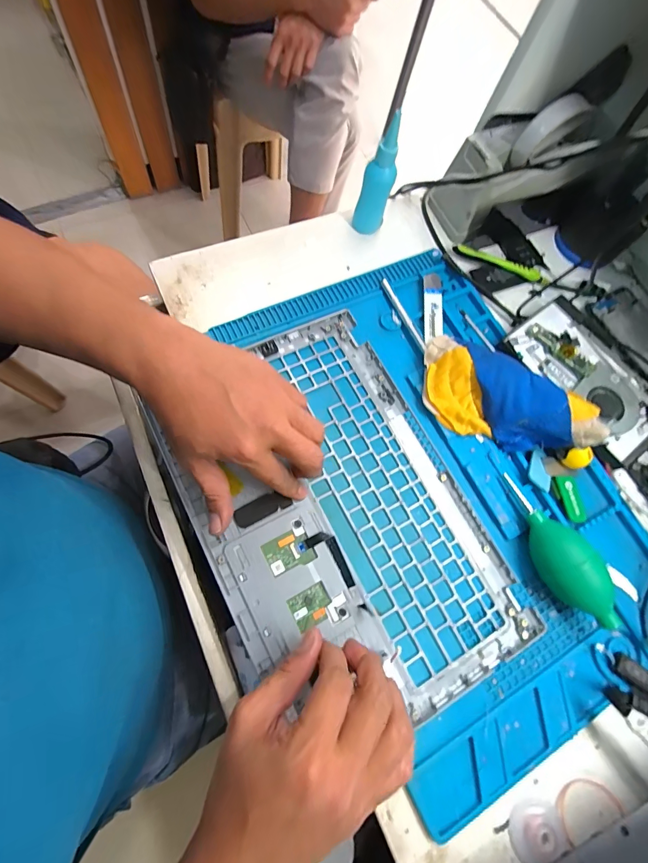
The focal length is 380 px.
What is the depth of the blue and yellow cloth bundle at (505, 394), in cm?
36.5
